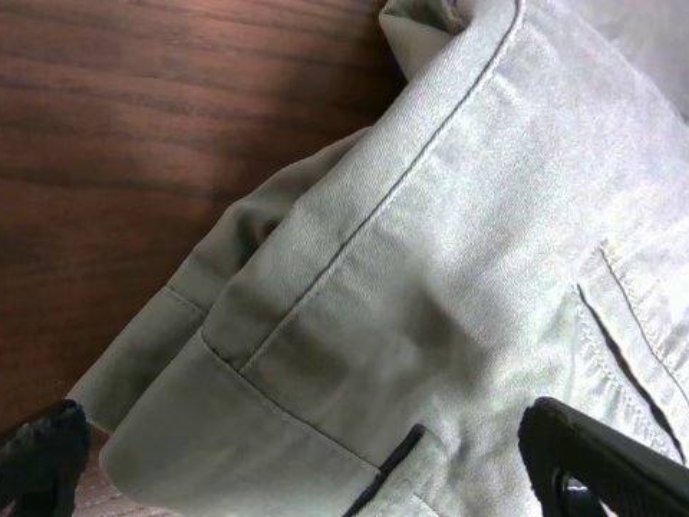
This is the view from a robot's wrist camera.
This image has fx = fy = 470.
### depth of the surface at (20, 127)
About 11.5 cm from the camera.

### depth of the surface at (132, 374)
About 10.8 cm from the camera.

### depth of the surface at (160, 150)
About 13.4 cm from the camera.

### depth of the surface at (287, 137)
About 15.9 cm from the camera.

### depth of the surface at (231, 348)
About 9.8 cm from the camera.

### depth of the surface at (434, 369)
About 11.0 cm from the camera.

